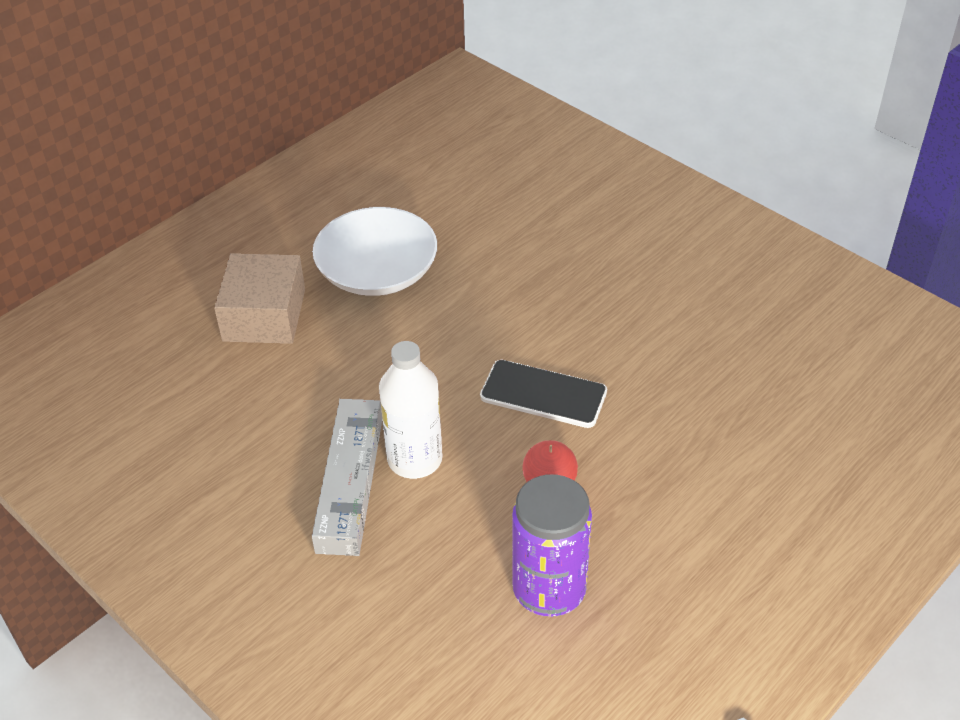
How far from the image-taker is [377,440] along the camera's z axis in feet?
4.81

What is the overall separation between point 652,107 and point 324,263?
5.323ft

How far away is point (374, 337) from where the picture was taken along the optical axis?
1.59 m

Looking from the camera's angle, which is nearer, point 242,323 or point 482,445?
point 482,445

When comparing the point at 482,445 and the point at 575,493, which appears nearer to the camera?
the point at 575,493

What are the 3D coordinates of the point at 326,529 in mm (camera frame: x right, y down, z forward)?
(-164, 181, 1350)

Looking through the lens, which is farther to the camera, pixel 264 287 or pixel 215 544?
pixel 264 287

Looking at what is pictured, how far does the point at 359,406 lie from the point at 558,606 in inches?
13.62

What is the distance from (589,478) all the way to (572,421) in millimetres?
82

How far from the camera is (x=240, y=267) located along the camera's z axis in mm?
1599

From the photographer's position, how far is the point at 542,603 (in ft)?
4.22

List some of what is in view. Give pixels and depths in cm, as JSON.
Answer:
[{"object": "bowl", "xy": [375, 250], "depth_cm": 170.2}, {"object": "phone", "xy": [544, 393], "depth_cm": 151.3}]

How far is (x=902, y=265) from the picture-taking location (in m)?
1.95

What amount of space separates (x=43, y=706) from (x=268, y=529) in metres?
0.84

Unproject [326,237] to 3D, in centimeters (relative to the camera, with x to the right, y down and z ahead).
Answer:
(-20.4, -16.3, 168.1)

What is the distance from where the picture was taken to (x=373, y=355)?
1.57m

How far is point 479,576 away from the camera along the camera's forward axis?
1.34 meters

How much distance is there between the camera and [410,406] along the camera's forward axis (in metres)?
1.35
